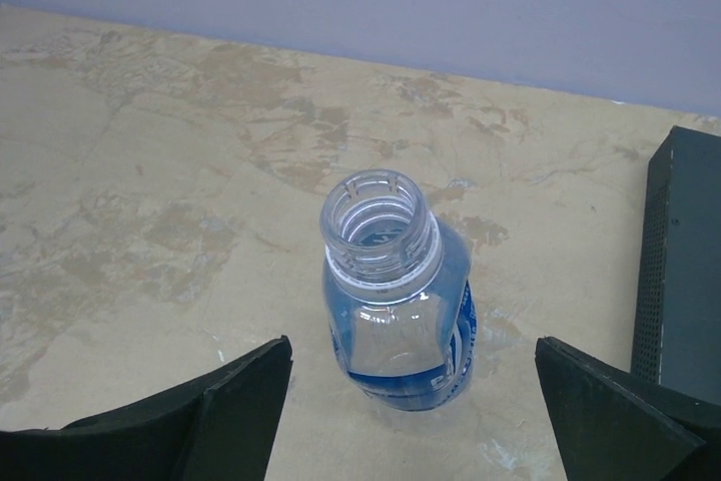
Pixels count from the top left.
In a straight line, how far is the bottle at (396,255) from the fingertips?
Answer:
4.8 centimetres.
